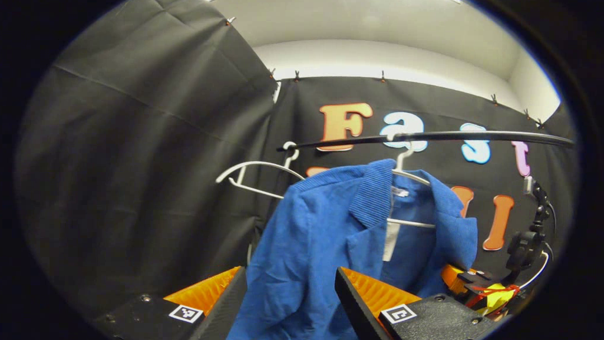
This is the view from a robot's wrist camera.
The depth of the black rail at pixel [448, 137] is 24.2 cm.
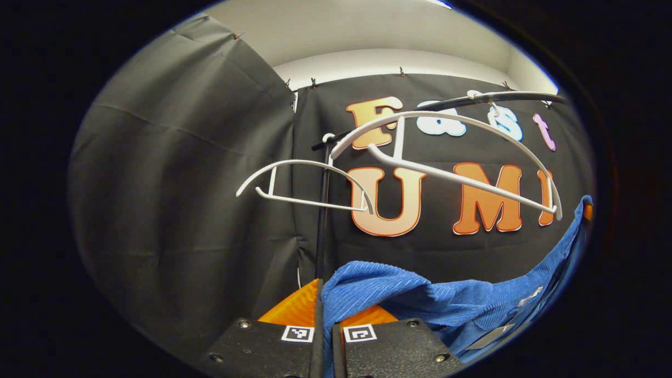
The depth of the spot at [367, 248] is 65.9 cm.
